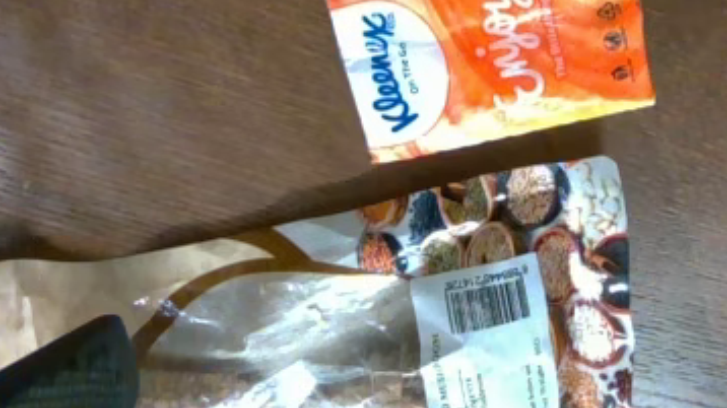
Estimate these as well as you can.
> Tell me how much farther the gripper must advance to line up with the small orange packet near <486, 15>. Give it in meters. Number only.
0.082
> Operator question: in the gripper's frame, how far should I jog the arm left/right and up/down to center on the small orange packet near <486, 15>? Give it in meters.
right 0.006, up 0.024
